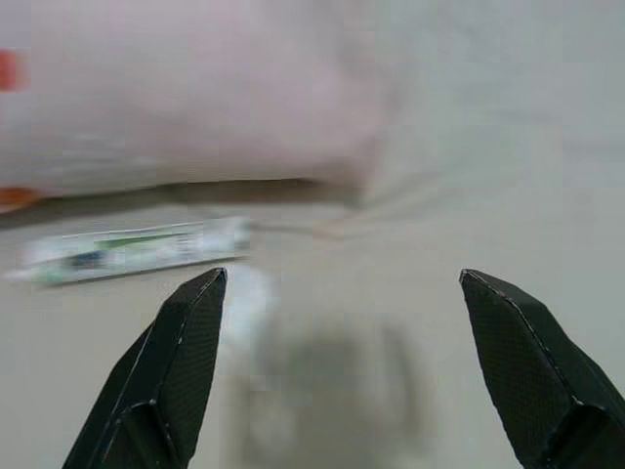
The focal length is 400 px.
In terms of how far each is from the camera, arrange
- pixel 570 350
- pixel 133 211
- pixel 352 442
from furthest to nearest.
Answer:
pixel 133 211 → pixel 352 442 → pixel 570 350

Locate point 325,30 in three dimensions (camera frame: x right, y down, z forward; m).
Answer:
(0.008, -0.112, 0.226)

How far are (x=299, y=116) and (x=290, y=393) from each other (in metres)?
0.15

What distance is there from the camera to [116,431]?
0.204ft

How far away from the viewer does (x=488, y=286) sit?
9.6 cm

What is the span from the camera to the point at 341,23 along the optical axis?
0.24 m

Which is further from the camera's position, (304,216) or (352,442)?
(304,216)

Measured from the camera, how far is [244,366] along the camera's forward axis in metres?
0.21

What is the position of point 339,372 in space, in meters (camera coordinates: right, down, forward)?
(0.015, 0.079, 0.217)

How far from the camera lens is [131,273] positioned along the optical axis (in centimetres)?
24.8

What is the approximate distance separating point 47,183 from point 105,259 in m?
0.06

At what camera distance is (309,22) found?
0.22 metres

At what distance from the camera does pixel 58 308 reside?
0.23 metres

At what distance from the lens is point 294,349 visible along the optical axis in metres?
0.22

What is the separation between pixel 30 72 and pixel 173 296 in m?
0.17

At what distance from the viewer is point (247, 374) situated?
0.696 ft

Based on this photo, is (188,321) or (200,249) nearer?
(188,321)

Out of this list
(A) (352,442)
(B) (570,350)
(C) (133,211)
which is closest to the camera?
(B) (570,350)

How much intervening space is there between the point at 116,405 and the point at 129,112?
0.590ft

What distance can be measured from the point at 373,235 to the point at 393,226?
0.058 feet

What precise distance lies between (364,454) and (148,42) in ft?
0.75

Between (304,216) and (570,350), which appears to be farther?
(304,216)

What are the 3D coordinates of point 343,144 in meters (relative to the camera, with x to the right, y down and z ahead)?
(0.019, -0.050, 0.235)
